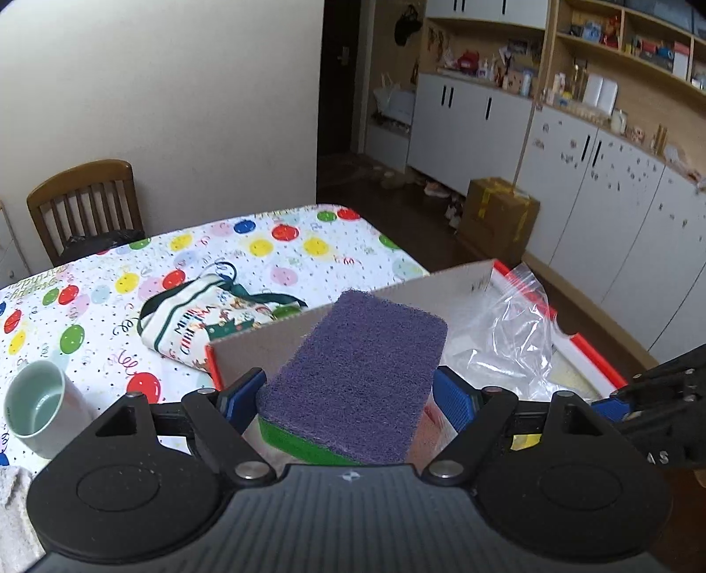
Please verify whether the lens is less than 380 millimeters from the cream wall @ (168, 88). no
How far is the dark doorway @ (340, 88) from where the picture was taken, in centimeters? about 261.2 centimeters
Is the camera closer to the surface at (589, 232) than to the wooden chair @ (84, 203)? no
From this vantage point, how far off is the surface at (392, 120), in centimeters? about 263.5 centimeters
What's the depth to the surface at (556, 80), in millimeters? about 1320 millimeters
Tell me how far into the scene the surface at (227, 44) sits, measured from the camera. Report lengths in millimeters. about 825 millimeters
